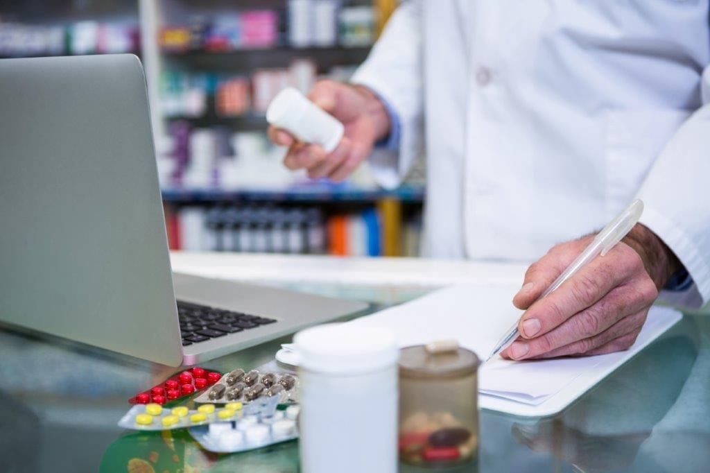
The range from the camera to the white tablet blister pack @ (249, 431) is 63 centimetres.
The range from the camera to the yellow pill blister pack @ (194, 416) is 65 centimetres.
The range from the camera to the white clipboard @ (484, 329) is 85 centimetres.
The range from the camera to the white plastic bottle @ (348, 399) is 55 centimetres.
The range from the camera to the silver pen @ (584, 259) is 75 centimetres.
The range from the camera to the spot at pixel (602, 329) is 77 centimetres.
